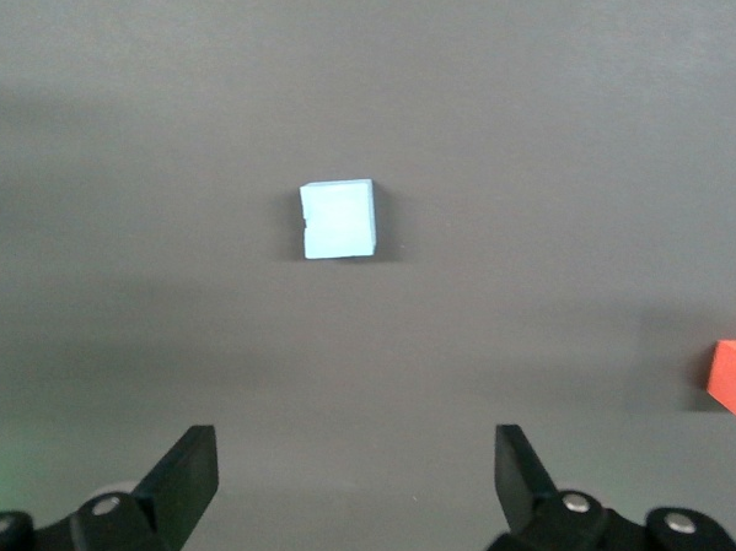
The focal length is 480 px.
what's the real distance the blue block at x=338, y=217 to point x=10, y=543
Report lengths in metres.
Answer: 0.324
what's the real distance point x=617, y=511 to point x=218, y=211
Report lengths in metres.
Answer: 0.554
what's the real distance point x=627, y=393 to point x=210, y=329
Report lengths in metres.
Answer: 0.446
